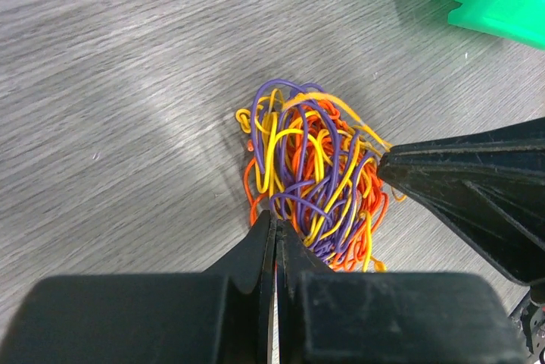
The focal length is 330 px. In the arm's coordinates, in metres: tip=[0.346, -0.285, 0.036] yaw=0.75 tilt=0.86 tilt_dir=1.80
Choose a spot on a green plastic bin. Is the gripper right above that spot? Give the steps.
Green plastic bin: pixel (539, 23)
Going straight down, the gripper lands at: (251, 211)
Error right in the picture ~ 0.186 m
Error up in the picture ~ 0.111 m
Picture right, in the arm's axes = (cos(yaw), sin(yaw)) = (cos(0.75), sin(0.75)) = (0.732, 0.682)
Picture up, in the arm's axes = (-sin(yaw), cos(yaw)) = (-0.682, 0.732)
Move = error right * picture right + error up * picture up = 0.186 * (0.732, 0.682) + 0.111 * (-0.682, 0.732) = (0.060, 0.208) m
Goal = tip + move = (0.346, -0.285) + (0.060, 0.208) = (0.406, -0.077) m
Length of the move = sqrt(0.060**2 + 0.208**2) = 0.216 m
Lined up (within 0.02 m)? 0.216 >= 0.02, so no
